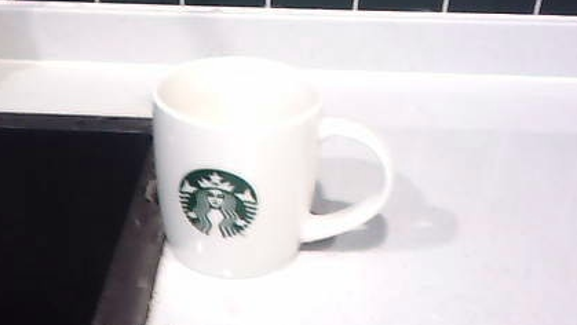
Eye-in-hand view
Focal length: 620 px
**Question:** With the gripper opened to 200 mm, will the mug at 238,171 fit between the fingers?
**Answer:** yes

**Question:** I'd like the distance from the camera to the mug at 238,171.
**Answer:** 28.9 cm

